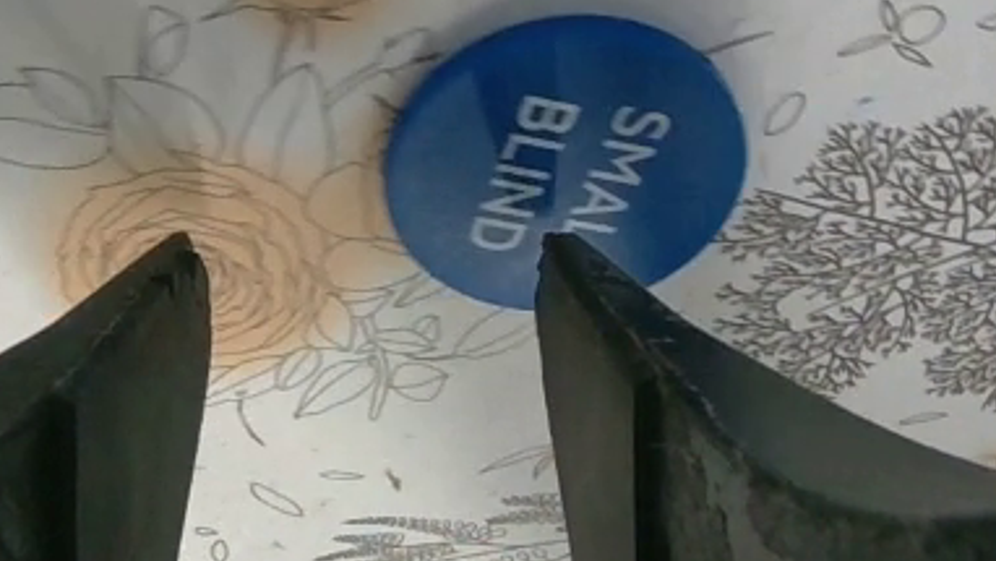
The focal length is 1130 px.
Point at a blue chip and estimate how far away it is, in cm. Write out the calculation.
Pixel: (572, 129)
Endpoints: (386, 192), (742, 121)
Span in pixels = sqrt((742 - 386)^2 + (192 - 121)^2) = 363 px
True span: about 4.8 cm
Depth = focal length * true span / span in pixels = 1130 * 4.8 / 363 = 14.9 cm
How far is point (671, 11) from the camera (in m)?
0.14
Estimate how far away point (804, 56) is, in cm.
14.4
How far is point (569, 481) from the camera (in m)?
0.13
